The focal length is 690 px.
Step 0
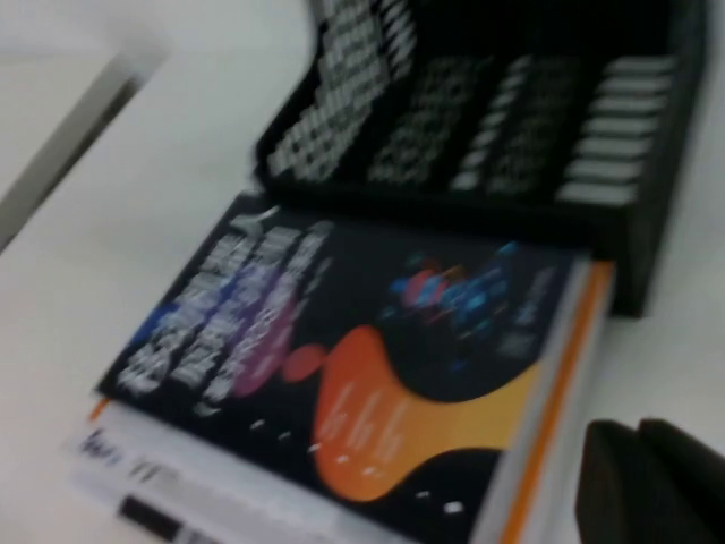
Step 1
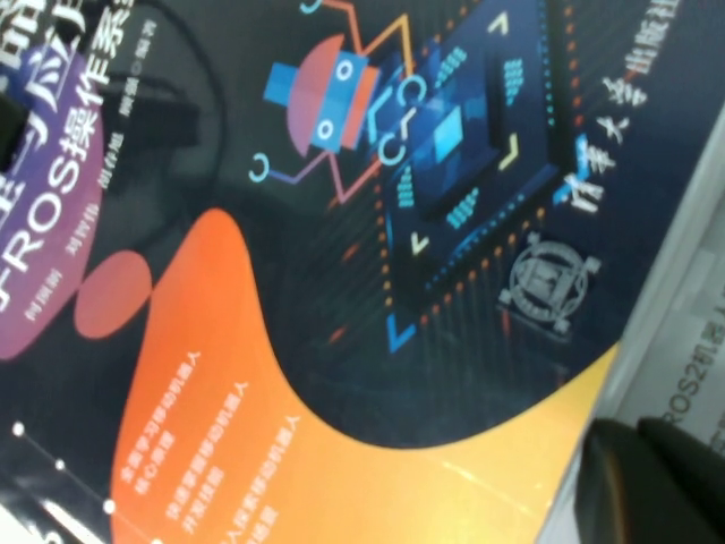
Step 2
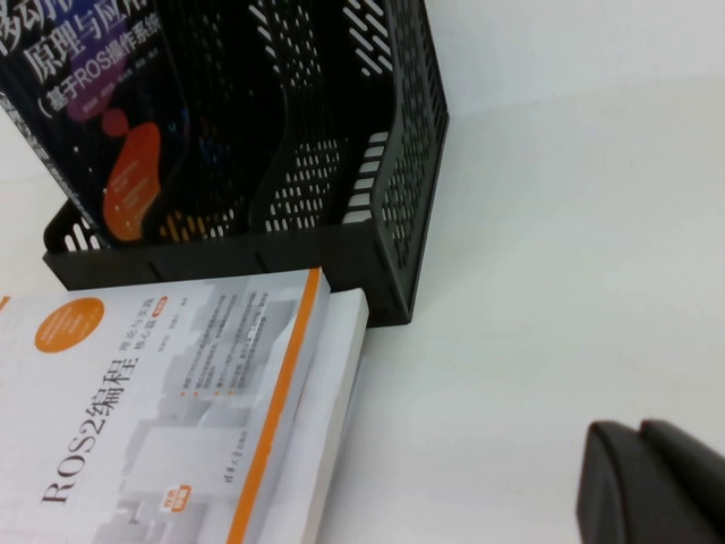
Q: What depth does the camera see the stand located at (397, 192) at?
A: About 18.4 in.
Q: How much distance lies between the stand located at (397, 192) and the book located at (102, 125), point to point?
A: About 8.1 in.
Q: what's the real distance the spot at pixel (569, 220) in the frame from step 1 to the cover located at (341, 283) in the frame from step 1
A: About 2.0 in.
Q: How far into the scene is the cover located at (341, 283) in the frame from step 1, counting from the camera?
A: About 6.2 in.
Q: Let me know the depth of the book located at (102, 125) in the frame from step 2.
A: About 18.5 in.
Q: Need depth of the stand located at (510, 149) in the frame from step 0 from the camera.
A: About 20.1 in.
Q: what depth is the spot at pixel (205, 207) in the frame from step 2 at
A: About 22.0 in.
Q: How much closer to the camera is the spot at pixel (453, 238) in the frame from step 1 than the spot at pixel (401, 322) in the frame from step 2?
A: 12.7 in.
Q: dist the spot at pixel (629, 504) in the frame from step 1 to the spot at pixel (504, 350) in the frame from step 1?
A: About 2.0 in.
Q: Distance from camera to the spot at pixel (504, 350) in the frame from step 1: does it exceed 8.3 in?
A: No.
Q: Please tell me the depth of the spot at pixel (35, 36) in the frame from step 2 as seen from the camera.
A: About 16.3 in.
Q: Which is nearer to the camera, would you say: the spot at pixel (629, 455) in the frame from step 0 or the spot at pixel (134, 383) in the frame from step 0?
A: The spot at pixel (629, 455) in the frame from step 0.
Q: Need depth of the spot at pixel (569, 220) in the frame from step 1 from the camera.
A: About 5.3 in.
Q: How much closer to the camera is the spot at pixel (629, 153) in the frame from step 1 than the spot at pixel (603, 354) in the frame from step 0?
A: 10.6 in.
